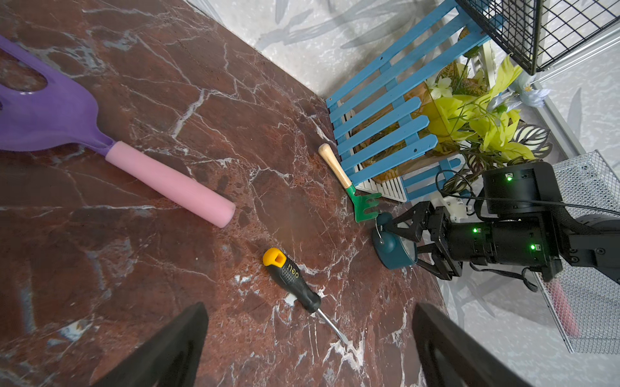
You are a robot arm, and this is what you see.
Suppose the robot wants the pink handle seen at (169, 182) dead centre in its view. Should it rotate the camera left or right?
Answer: left
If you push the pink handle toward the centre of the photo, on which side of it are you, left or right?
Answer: left
